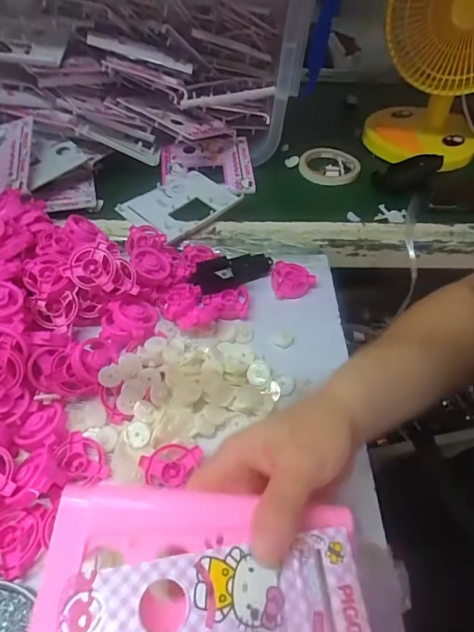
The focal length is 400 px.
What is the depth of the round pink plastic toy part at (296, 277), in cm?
50.2
